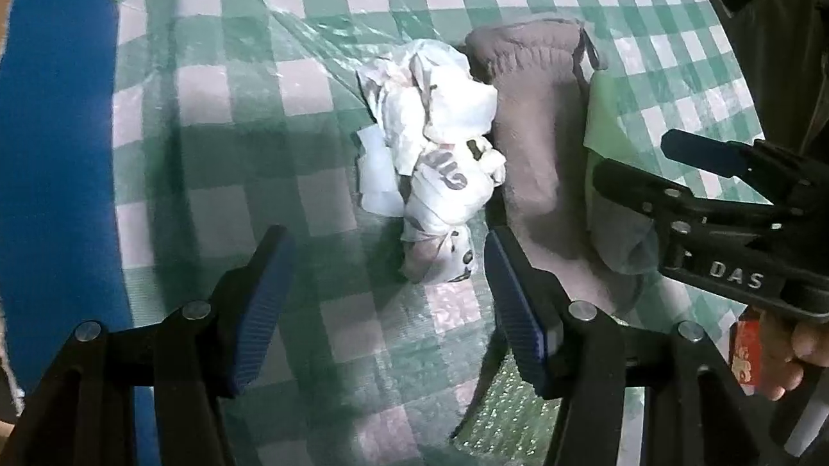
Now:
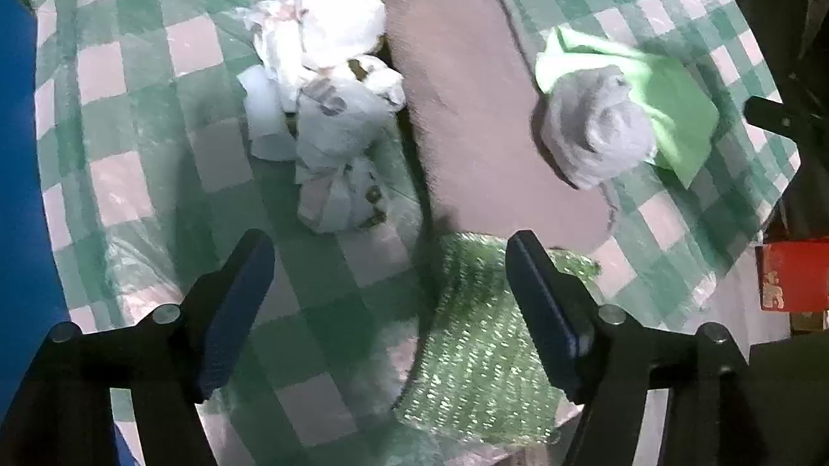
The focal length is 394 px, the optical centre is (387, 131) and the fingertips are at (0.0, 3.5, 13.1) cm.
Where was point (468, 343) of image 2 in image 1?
[525, 384]
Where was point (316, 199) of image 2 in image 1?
[425, 258]
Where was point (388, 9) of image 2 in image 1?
[500, 96]
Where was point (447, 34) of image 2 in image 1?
[547, 129]
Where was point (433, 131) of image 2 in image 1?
[526, 210]
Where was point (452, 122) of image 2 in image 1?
[544, 205]
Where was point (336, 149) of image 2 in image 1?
[454, 219]
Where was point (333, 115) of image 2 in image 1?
[456, 189]
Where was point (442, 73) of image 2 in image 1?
[541, 162]
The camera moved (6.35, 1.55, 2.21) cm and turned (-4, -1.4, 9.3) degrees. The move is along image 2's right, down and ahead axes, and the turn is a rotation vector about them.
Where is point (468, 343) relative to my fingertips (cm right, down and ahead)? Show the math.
Match in image 1: (525, 384)
Lens distortion: too large to triangulate
Estimated depth ≈ 15.7 cm
Right of the camera ≈ 3.7 cm
Down from the camera ≈ 9.6 cm
From the fingertips = (right, down, depth) − fingertips = (3.7, 9.6, 15.7) − (0.0, 3.5, 13.1) = (3.7, 6.1, 2.6) cm
If I closed now, would that point be between the fingertips? no
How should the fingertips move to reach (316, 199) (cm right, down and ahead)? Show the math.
Match in image 1: (425, 258)
Lens distortion: small
Corrected for the turn = (425, 258) rotated by (4, 1.4, -9.3) degrees = (451, 220)
Disparity in x = 451 − 316 = 135 px
Pixels from centre = 451 − 387 = 64 px
Depth = (focal length × move right − pixels from centre × move ahead) ÷ disparity = (394 × 6.35 − 64 × 2.21) ÷ 135 = (2501.9 − 141.44) ÷ 135 = 2360.46 ÷ 135 = 17.5 cm
Right of the camera = (x − centre x) × depth ÷ focal length = (316 − 387) × 17.5 ÷ 394 = -3.2 cm
Down from the camera = (y − centre y) × depth ÷ focal length = (199 − 131) × 17.5 ÷ 394 = 3.0 cm
From the fingertips = (right, down, depth) − fingertips = (-3.2, 3.0, 17.5) − (0.0, 3.5, 13.1) = (-3.2, -0.5, 4.4) cm
If I closed now, would that point be between the fingertips? no
